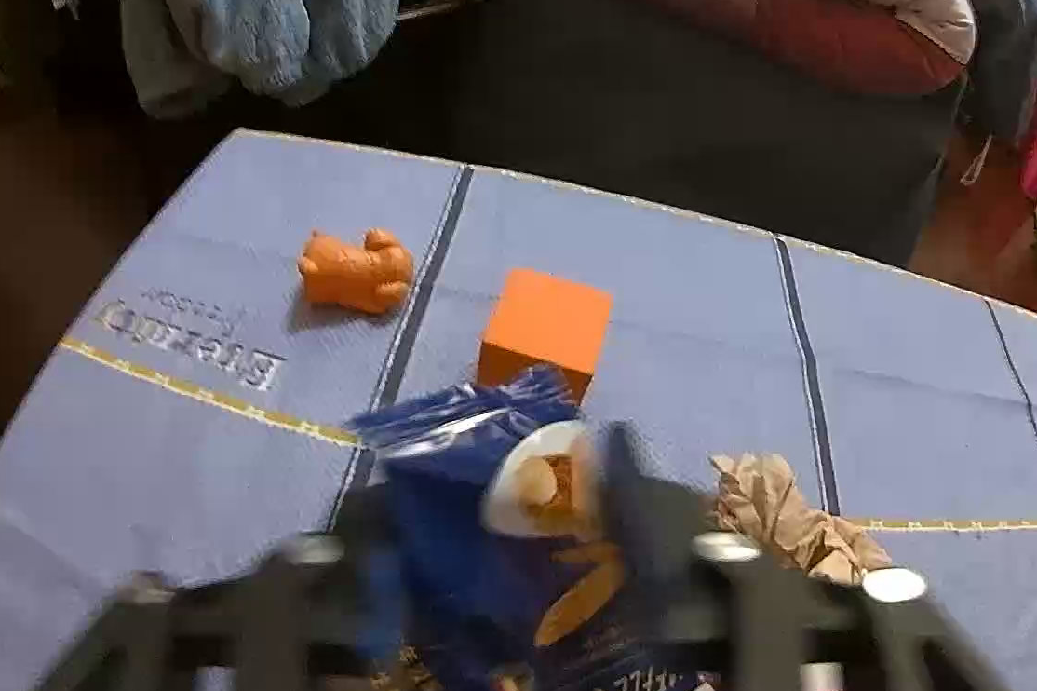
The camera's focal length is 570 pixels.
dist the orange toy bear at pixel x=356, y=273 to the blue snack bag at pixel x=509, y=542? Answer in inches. approximately 5.3 inches
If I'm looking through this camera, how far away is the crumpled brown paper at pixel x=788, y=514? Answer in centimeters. approximately 13.9 centimeters
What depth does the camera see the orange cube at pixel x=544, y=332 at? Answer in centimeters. approximately 17.5 centimeters
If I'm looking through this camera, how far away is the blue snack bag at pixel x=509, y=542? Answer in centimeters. approximately 9.8 centimeters
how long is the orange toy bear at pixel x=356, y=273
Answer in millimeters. approximately 44 millimeters
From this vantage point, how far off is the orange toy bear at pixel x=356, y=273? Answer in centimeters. approximately 20.5 centimeters
